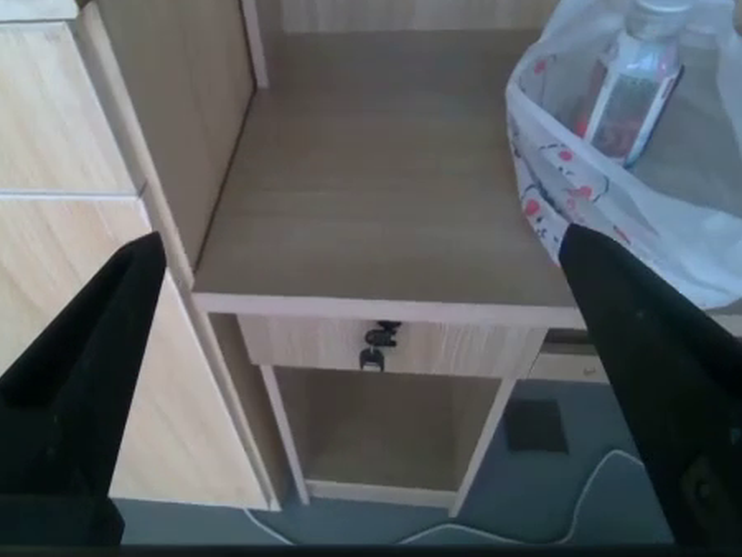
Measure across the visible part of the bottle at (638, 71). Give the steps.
True span ~ 5.2 cm
Edges: (604, 54), (672, 88)
Span in the image = sqrt((672 - 604)**2 + (88 - 54)**2) = 76 px
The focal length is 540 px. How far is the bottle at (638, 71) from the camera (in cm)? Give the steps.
Depth = focal length * true span / span in the image = 540 * 5.2 / 76 = 36.9 cm
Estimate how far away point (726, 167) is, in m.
0.463
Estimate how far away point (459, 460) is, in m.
0.844
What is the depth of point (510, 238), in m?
0.471
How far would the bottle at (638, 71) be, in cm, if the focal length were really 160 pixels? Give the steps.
Depth = focal length * true span / span in the image = 160 * 5.2 / 76 = 10.9 cm
